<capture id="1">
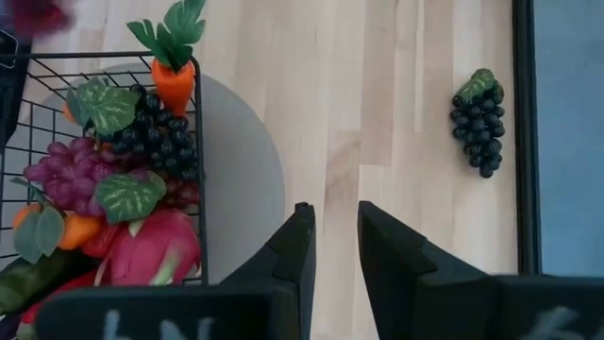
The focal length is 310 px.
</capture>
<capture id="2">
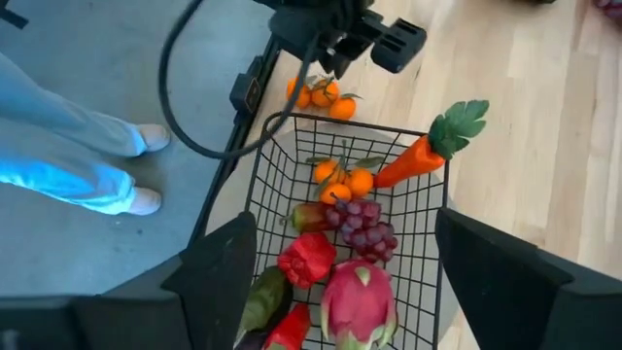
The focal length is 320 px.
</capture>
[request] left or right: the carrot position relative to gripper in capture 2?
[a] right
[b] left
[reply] a
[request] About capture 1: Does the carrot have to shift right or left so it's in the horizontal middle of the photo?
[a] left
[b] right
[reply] b
